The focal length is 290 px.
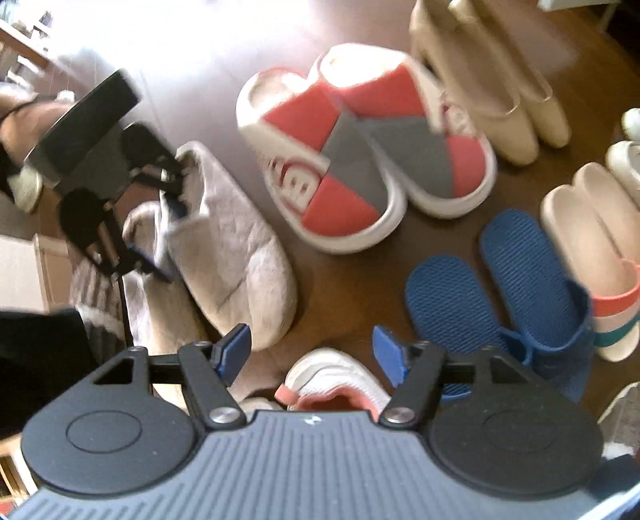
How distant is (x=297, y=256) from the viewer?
0.31 meters

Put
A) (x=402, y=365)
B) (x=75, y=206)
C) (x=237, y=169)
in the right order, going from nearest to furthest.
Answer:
(x=402, y=365) → (x=75, y=206) → (x=237, y=169)

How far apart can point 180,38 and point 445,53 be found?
0.54 metres

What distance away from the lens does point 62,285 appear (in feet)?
1.31

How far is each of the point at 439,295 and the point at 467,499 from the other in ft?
0.80

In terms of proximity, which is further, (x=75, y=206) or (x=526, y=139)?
(x=526, y=139)

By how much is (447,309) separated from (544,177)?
205mm

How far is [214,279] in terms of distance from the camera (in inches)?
10.83

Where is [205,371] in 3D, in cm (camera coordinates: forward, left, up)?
(7.5, 3.1, -2.9)

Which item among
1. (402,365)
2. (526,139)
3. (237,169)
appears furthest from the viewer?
(237,169)

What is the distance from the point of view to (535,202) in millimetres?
256

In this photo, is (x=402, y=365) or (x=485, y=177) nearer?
(x=402, y=365)

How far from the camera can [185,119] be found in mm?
382

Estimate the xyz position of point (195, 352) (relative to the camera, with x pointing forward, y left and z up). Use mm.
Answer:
(85, 38, -27)

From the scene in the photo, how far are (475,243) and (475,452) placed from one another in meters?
0.27

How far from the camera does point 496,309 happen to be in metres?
0.25

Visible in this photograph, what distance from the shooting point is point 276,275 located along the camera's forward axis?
273 mm

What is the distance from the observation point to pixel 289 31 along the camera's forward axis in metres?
0.37

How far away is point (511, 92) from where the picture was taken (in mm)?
230

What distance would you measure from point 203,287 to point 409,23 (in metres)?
0.48

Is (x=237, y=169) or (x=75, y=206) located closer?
(x=75, y=206)

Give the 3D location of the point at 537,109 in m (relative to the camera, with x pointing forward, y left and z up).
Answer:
(0.224, -0.249, 0.177)

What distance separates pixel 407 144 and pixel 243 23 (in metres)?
0.44
